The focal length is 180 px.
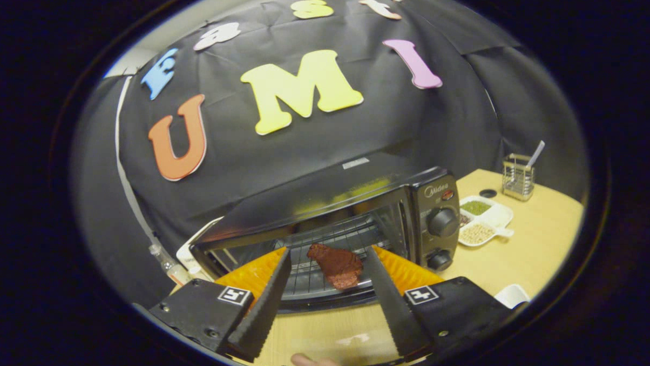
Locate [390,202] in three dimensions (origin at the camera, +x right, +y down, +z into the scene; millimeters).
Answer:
(59, 20, 152)

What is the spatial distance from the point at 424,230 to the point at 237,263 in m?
0.245

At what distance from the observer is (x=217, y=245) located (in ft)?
0.544

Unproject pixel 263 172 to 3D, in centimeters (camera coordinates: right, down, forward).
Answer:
(-17.6, -3.4, 48.7)

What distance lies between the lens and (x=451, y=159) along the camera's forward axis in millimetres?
532

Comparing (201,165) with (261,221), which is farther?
(201,165)

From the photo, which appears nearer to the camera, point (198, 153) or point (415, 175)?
point (415, 175)

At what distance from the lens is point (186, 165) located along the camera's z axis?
1.501 ft

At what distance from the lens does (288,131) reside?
1.569 ft

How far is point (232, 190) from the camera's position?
484 mm

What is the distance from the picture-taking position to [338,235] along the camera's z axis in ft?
1.176

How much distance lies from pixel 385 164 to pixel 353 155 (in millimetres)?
250

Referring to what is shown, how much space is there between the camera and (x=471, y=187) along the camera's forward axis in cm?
39.5

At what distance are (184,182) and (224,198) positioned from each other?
0.180 m

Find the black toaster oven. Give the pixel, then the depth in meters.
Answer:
(337,217), 0.154 meters

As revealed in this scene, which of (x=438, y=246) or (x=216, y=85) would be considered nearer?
(x=438, y=246)

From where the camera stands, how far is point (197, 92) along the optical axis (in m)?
0.426

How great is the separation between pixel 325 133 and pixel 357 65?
30.8 cm
